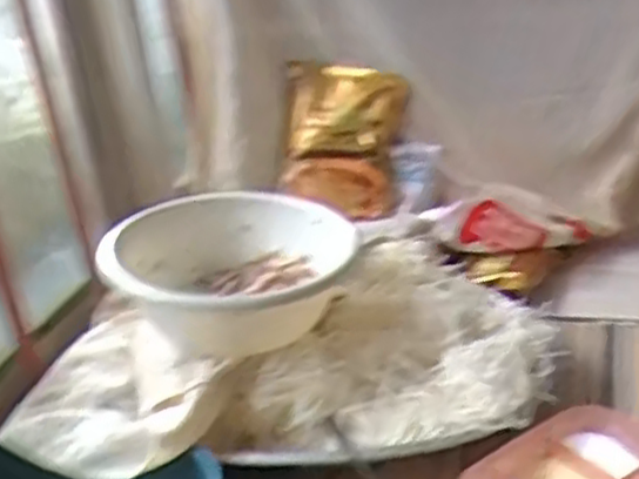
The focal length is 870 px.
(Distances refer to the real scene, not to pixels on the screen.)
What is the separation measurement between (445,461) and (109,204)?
685 millimetres

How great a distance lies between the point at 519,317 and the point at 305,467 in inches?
12.62

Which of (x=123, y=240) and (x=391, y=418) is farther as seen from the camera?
(x=123, y=240)

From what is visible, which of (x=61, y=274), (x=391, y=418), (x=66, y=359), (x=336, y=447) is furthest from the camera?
(x=61, y=274)

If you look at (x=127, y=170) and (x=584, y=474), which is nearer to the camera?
(x=584, y=474)

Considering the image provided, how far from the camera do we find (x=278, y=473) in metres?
0.754

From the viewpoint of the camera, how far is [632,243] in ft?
3.928

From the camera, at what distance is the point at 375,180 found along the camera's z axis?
127.3 cm

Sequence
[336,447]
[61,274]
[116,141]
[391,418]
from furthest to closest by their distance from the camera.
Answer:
[116,141] → [61,274] → [391,418] → [336,447]

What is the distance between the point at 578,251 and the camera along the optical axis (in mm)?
1155

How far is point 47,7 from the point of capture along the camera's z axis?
1015 millimetres

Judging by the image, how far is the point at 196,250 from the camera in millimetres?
1016

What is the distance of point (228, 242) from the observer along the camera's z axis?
1.032m

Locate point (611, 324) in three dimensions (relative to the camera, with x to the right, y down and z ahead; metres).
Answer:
(0.353, 0.103, 1.043)

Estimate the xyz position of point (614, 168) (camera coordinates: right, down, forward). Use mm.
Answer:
(396, -95, 1157)

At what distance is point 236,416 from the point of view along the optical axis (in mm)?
832

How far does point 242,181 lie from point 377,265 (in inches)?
15.69

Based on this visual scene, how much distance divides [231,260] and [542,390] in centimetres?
40.0

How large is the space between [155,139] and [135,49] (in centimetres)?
13.1

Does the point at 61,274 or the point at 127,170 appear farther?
the point at 127,170

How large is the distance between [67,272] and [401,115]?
1.728 feet

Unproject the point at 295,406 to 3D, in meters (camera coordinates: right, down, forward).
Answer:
(-0.023, 0.158, 0.820)

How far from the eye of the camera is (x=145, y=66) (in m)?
1.205
